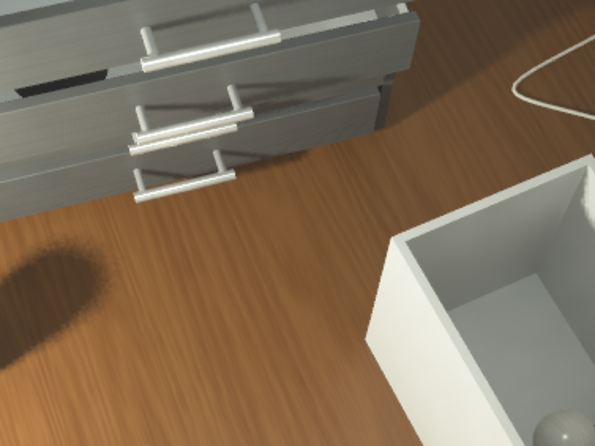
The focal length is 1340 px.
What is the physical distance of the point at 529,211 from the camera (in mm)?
1210

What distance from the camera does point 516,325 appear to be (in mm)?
1339

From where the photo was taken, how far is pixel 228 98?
1191 mm

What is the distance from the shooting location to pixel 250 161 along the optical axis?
139.6 cm

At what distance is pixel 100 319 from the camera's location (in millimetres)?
1320

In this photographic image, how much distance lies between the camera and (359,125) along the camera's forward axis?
55.11 inches

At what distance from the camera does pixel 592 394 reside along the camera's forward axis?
130.9 cm

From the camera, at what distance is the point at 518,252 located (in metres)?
1.291

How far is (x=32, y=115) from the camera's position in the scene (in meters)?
1.122
